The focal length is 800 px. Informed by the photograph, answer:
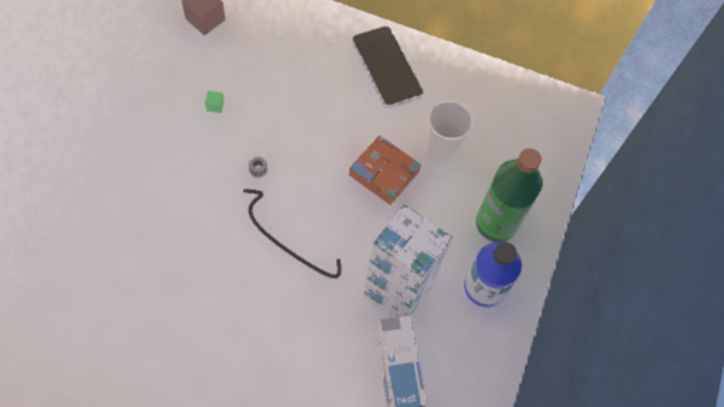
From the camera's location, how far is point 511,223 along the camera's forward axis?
1157 mm

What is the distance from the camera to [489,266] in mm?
1081

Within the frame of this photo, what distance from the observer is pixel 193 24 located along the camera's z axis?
1.354 metres

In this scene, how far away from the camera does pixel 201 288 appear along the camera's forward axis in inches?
45.74

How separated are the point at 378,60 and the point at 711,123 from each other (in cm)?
57.4

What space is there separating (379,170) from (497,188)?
0.207 meters

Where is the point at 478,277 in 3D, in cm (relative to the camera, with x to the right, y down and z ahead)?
(16.2, 10.3, 110.4)

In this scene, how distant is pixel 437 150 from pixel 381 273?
10.40 inches

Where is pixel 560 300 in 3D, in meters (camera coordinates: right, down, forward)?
(0.372, 0.181, 1.488)

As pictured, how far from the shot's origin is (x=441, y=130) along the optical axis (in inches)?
49.92

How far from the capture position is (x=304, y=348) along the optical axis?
3.717ft

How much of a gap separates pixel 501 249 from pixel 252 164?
1.340 ft

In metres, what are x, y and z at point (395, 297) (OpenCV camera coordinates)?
(0.045, 0.128, 1.085)

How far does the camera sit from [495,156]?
4.216 ft

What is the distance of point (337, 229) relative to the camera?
121.4 centimetres

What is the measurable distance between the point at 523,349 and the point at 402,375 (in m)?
0.214

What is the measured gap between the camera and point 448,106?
121.7cm

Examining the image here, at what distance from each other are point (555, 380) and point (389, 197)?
0.402m
